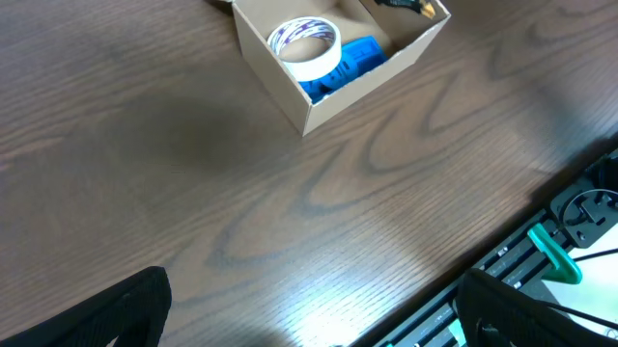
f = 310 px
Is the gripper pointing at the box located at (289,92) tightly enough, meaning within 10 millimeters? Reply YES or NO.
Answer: NO
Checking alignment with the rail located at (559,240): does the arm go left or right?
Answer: right
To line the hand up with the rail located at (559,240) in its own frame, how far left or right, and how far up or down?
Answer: Shift 304 millimeters right and 169 millimeters down.
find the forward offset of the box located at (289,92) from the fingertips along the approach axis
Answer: Close to 264 millimeters.
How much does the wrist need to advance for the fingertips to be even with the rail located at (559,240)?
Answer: Close to 237 millimeters.
